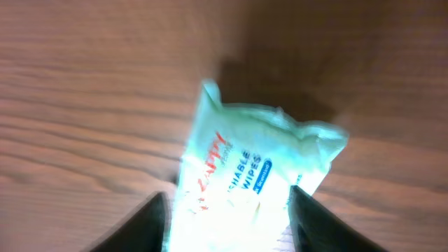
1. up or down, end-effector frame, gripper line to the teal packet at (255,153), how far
up 1.3 centimeters
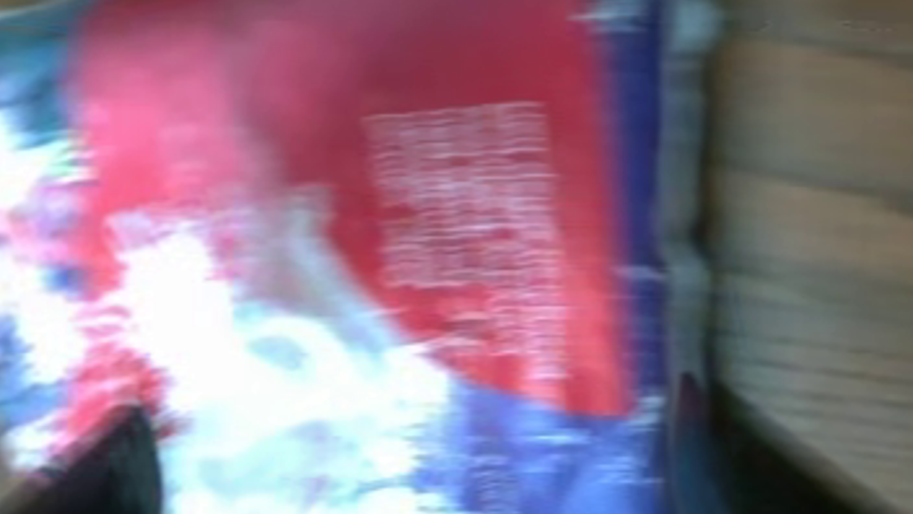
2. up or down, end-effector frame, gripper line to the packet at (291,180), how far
up 2.3 centimeters
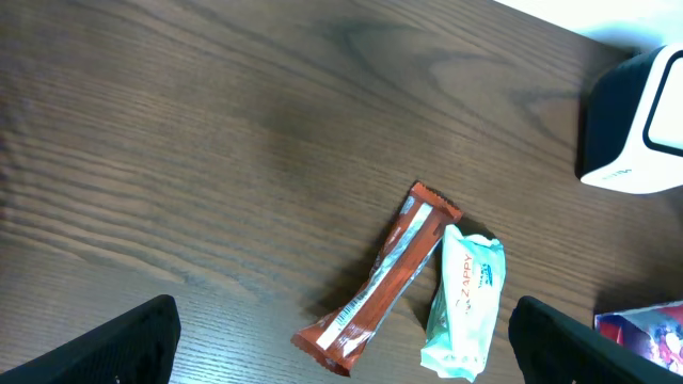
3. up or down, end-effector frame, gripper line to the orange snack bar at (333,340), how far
down 13.7 centimeters
